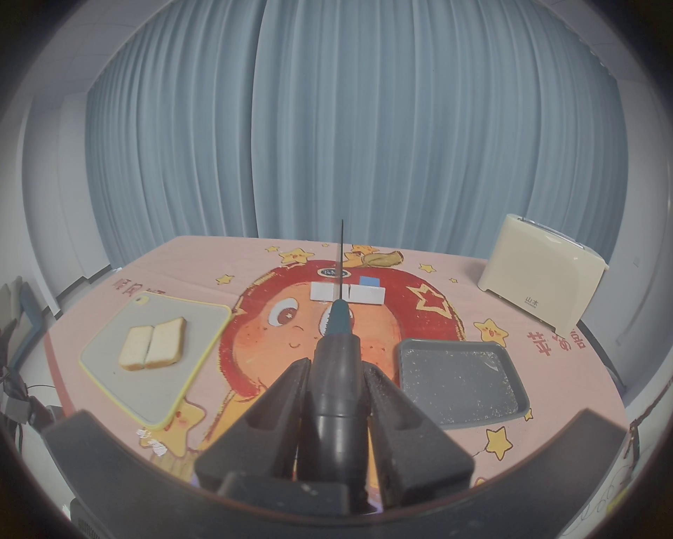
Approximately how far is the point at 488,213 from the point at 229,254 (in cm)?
122.4

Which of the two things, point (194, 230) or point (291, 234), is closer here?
point (291, 234)

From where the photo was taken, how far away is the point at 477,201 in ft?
2.566

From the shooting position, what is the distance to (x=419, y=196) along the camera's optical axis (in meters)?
0.846

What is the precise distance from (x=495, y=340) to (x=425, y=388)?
155 millimetres

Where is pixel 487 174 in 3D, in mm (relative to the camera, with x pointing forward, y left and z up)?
(711, -787, 494)

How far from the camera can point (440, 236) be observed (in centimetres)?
91.7

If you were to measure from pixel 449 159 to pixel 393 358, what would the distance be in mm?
959

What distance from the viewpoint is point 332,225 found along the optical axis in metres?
0.985

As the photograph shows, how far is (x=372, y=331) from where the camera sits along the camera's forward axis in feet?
0.775

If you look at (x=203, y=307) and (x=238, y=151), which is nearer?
(x=203, y=307)

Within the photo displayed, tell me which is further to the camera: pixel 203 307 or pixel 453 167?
pixel 453 167

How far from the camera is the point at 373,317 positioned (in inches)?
10.15

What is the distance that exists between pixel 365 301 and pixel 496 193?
106.1 centimetres

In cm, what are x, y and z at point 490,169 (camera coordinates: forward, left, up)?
(69.4, -80.7, 52.5)

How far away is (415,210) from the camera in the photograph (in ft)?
2.896

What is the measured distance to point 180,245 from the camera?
19.23 inches

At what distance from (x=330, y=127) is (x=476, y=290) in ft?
2.955

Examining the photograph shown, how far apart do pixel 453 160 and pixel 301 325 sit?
0.984 meters

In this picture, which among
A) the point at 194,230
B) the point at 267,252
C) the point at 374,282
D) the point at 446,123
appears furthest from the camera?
the point at 194,230

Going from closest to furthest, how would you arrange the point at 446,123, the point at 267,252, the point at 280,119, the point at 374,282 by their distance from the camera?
1. the point at 374,282
2. the point at 267,252
3. the point at 446,123
4. the point at 280,119

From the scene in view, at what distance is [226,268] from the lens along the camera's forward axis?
367mm

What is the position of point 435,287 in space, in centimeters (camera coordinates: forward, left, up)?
(32.8, -19.4, -3.6)
